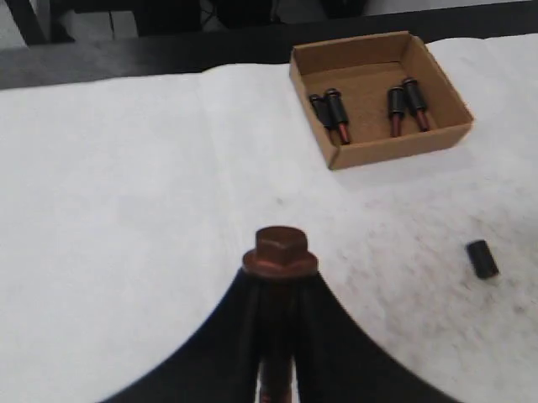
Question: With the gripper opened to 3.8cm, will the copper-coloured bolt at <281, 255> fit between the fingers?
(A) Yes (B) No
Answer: A

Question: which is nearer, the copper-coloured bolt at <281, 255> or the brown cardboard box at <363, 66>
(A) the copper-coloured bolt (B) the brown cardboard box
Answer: A

